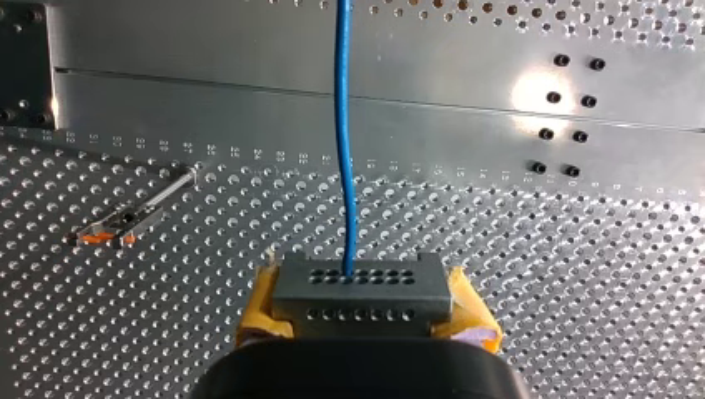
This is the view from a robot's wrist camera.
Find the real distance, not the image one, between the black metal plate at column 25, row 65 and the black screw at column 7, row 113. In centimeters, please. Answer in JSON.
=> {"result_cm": 4.3}
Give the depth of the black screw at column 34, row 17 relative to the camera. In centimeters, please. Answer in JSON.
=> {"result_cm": 39.7}
